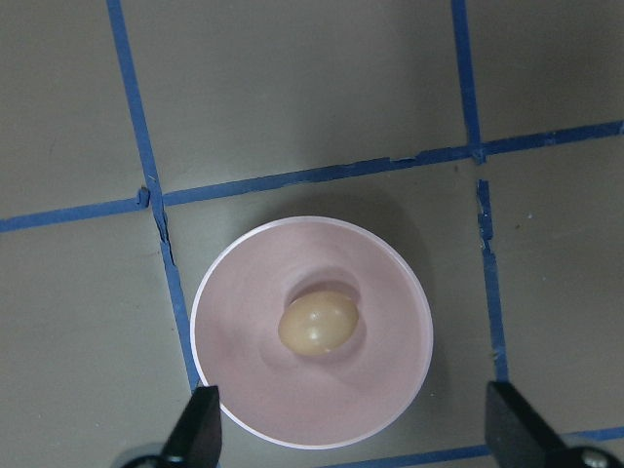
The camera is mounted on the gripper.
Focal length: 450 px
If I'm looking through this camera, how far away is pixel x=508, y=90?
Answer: about 30.1 cm
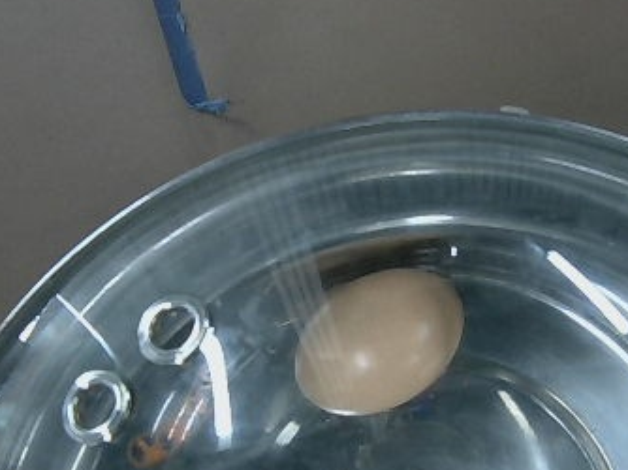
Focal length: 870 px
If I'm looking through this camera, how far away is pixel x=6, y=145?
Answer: about 36.7 cm
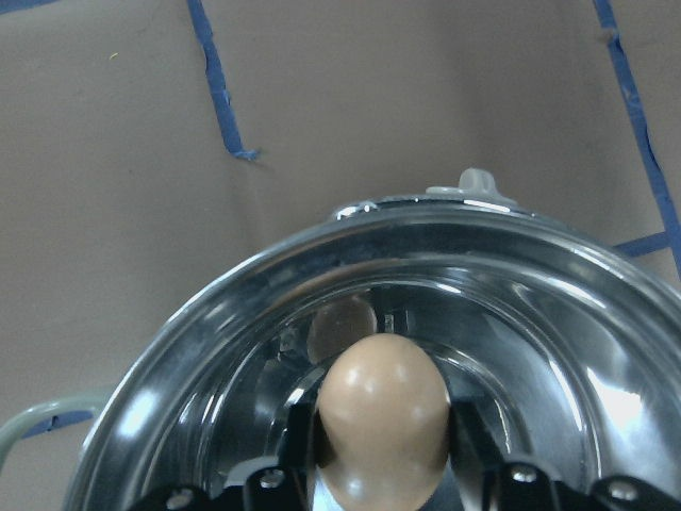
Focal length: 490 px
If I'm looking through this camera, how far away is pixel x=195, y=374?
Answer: about 16.8 cm
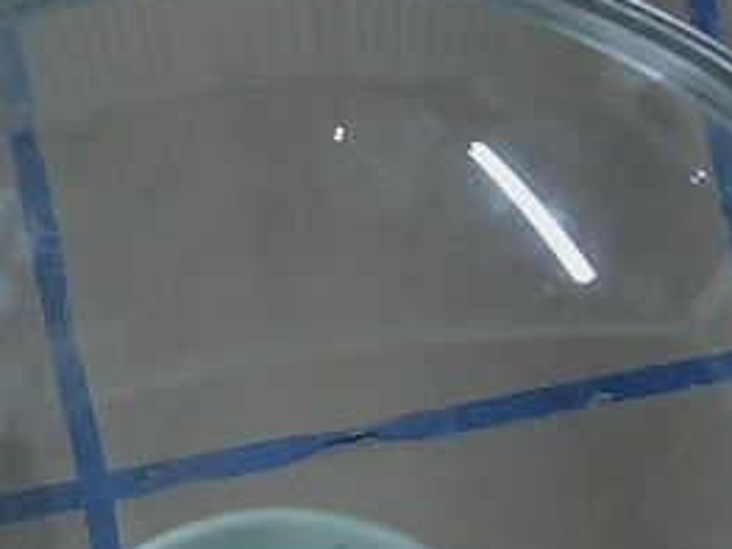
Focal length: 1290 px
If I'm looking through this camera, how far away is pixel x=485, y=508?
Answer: about 45.2 cm
